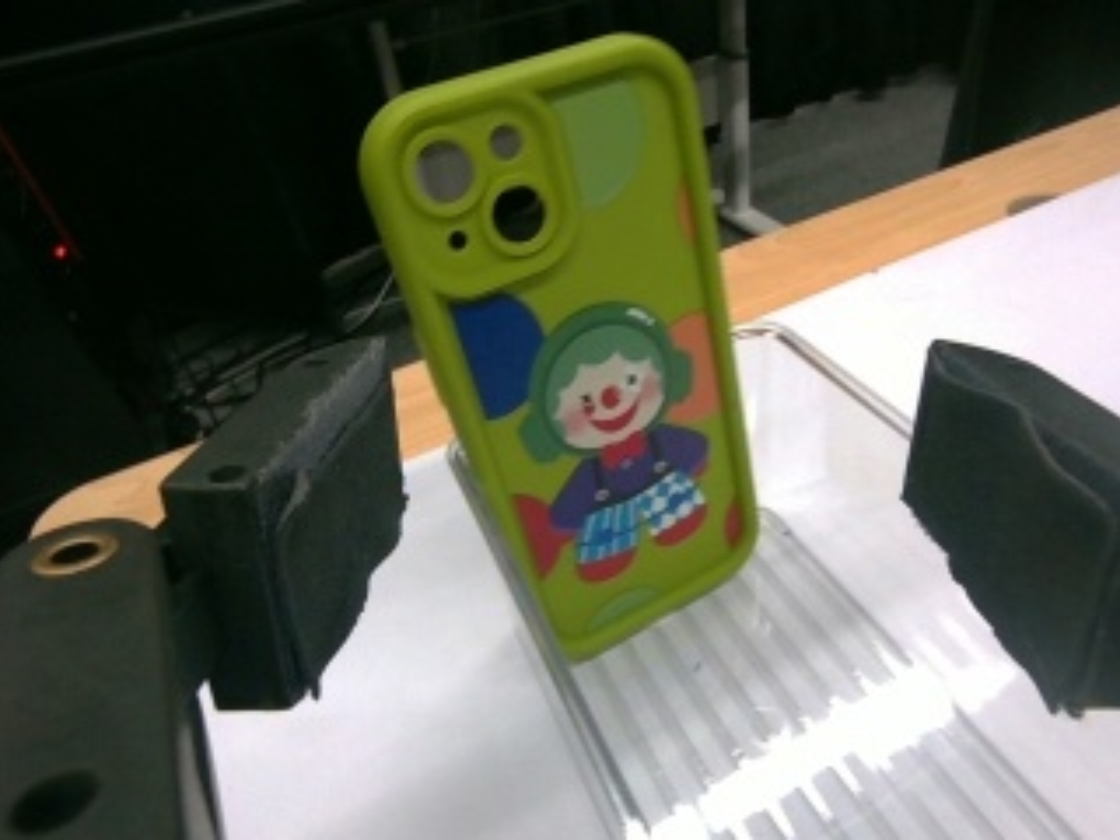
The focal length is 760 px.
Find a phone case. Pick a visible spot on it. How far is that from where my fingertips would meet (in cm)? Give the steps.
Where the fingertips would meet: at (673, 434), depth: about 11.2 cm
Phone case: at (530, 162), depth: about 16.0 cm
Forward = object depth - fingertip depth = 16.0 - 11.2 = 4.8 cm
Right of the fingertips: about -2.6 cm
Down from the fingertips: about -5.6 cm
Straight-line distance = sqrt(forward^2 + right^2 + down^2) = sqrt(4.8^2 + (-2.6)^2 + (-5.6)^2) = 7.8 cm
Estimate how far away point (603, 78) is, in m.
0.162
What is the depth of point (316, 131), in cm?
143.6
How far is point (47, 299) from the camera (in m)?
1.091
